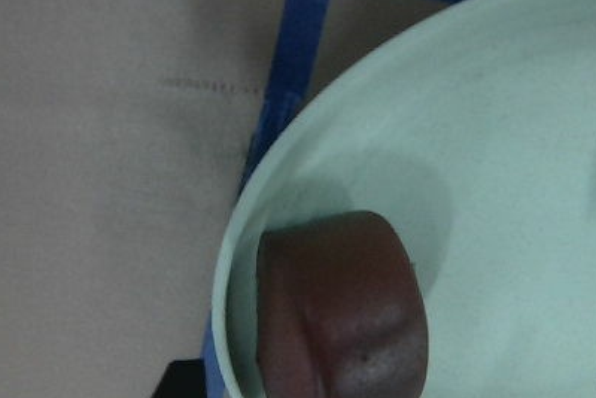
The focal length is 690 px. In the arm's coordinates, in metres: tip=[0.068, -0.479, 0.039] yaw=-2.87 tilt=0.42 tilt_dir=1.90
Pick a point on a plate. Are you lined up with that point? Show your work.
Plate: at (586, 146)
Going straight down, the gripper lands at: (397, 354)
Offset right in the image ≈ 0.051 m
Offset up in the image ≈ 0.038 m
Image right, in the arm's axes = (cos(yaw), sin(yaw)) = (cos(-2.87), sin(-2.87)) = (-0.963, -0.268)
Image up, in the arm's axes = (-sin(yaw), cos(yaw)) = (0.268, -0.963)
Move = offset right × image right + offset up × image up = 0.051 × (-0.963, -0.268) + 0.038 × (0.268, -0.963) = (-0.039, -0.050) m
New position = tip + move = (0.068, -0.479) + (-0.039, -0.050) = (0.029, -0.529) m
Length of the move = √((-0.039)² + (-0.050)²) = 0.063 m
Lined up (within 0.02 m)? 0.063 ≥ 0.02, so no
